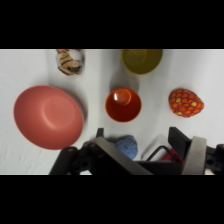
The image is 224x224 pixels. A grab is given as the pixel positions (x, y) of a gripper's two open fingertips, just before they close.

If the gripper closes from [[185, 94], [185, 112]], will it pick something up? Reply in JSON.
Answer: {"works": false, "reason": "too_narrow"}

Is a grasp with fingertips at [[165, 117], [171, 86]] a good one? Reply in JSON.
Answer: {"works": false, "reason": "slips"}

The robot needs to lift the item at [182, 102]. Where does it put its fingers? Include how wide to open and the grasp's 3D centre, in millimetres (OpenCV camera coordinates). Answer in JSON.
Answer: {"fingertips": [[184, 118], [186, 87]], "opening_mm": 81, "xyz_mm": [183, -25, 303]}

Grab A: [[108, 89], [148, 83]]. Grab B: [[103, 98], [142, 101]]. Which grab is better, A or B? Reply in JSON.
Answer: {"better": "B", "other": "slips"}

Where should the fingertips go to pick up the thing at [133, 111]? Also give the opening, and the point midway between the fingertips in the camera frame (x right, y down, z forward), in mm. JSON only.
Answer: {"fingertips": [[104, 106], [142, 99]], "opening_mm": 90, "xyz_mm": [25, -25, 284]}

